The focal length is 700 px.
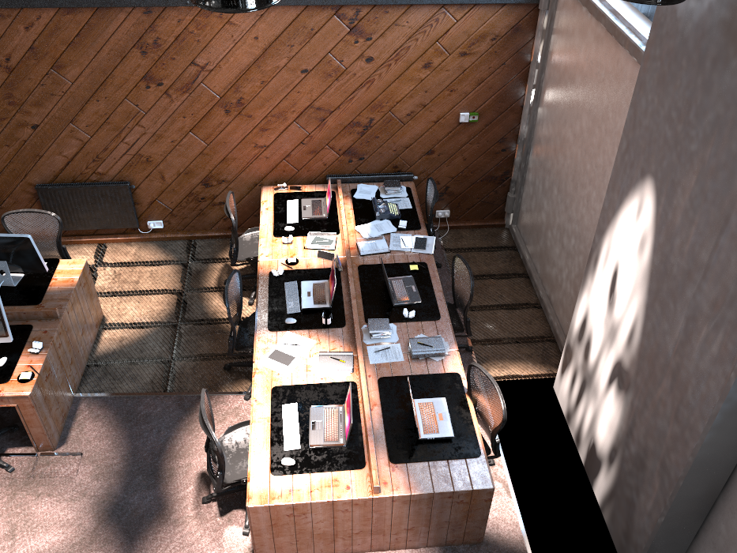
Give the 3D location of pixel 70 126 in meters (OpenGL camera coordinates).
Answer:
(-3.13, 1.58, -7.42)

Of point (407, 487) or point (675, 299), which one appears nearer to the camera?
point (675, 299)

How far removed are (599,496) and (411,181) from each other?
13.4ft

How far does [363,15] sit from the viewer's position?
6956 millimetres

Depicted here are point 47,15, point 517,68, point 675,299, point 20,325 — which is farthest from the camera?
point 517,68

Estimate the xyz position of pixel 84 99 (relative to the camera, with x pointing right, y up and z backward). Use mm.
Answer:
(-2925, 1816, -7256)

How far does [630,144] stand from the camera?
4.72 meters

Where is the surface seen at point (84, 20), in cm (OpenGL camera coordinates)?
(-272, 245, -676)

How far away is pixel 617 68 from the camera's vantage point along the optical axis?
5.60 metres

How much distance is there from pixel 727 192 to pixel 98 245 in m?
6.88

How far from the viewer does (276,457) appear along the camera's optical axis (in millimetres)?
5102

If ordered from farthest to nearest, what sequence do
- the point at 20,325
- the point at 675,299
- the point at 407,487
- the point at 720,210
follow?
the point at 20,325 → the point at 407,487 → the point at 675,299 → the point at 720,210

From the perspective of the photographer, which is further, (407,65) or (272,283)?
(407,65)

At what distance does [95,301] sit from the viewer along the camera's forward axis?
7.10 m

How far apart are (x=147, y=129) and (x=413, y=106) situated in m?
2.87

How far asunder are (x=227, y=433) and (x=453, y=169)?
417cm

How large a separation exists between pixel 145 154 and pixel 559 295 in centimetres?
469

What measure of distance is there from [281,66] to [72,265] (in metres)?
2.87

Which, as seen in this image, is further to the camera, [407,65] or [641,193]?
[407,65]

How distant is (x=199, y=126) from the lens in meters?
7.55

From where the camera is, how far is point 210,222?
8338 mm

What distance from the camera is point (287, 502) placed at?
483 centimetres

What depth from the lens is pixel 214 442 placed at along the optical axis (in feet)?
16.0
